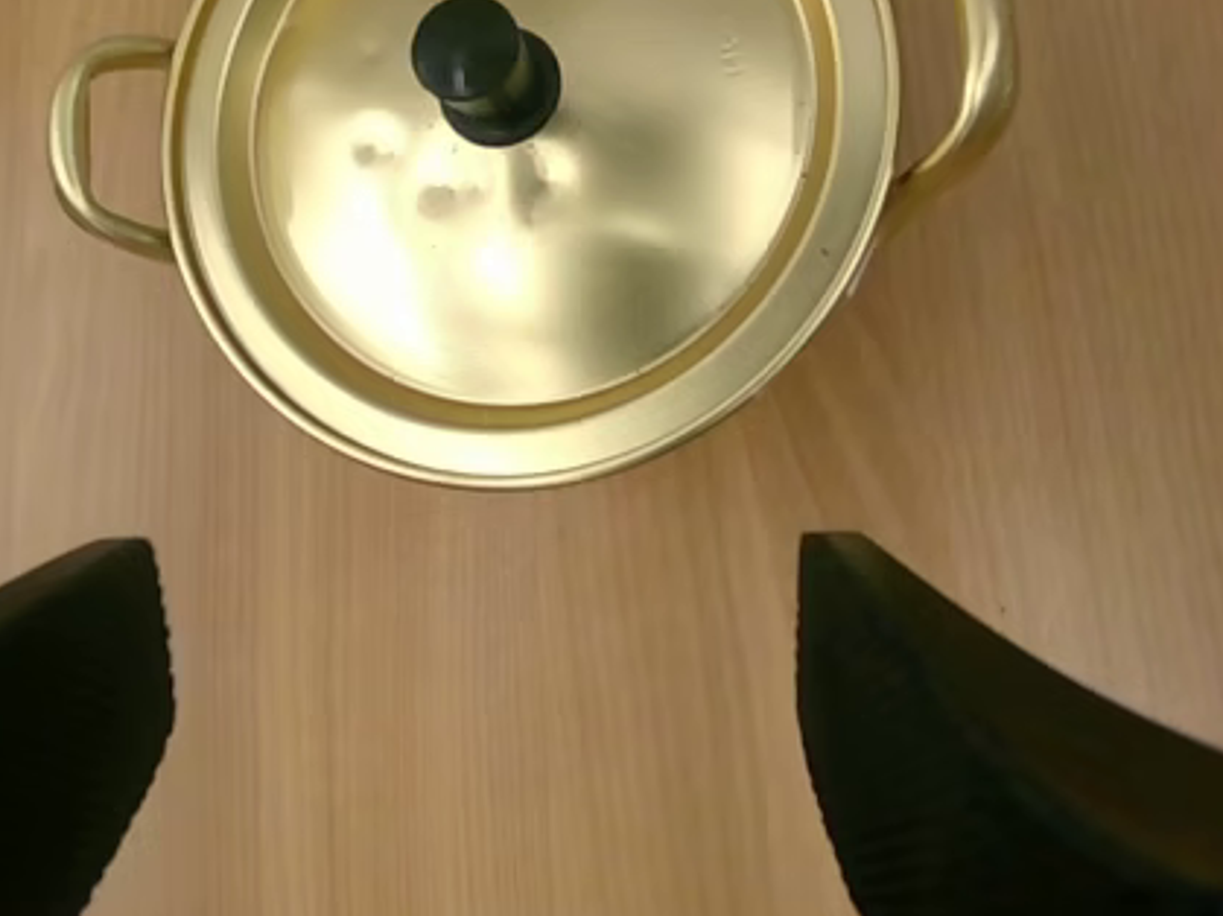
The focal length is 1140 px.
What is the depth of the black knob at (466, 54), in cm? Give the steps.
Real span: about 3.4 cm
Endpoints: (426, 14), (539, 128)
Apparent span = sqrt((539 - 426)^2 + (128 - 14)^2) = 161 px
Distance from the camera = focal length * real span / apparent span = 1140 * 3.4 / 161 = 24.1 cm
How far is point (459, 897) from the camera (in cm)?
29.7
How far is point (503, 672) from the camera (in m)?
0.305
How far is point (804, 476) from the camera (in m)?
0.297
